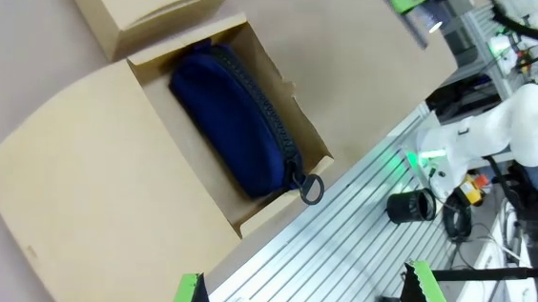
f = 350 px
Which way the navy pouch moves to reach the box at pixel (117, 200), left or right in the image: left.
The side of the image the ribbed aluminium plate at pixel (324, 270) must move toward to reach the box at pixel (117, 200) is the left.
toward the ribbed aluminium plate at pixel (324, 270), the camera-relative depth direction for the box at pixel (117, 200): farther
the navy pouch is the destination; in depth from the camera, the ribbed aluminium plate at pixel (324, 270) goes closer
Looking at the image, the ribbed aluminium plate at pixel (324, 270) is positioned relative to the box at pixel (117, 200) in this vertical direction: down.
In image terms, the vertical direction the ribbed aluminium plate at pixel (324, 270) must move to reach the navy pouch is up.
